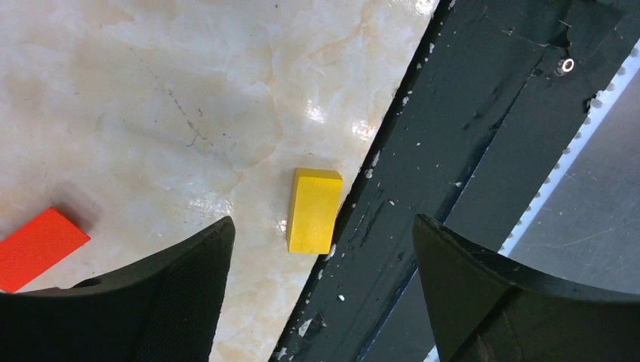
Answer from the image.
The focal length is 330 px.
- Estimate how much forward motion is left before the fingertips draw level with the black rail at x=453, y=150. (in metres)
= 0.059
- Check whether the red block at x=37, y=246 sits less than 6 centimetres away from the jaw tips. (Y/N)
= N.
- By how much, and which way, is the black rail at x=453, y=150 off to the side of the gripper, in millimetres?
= right 77
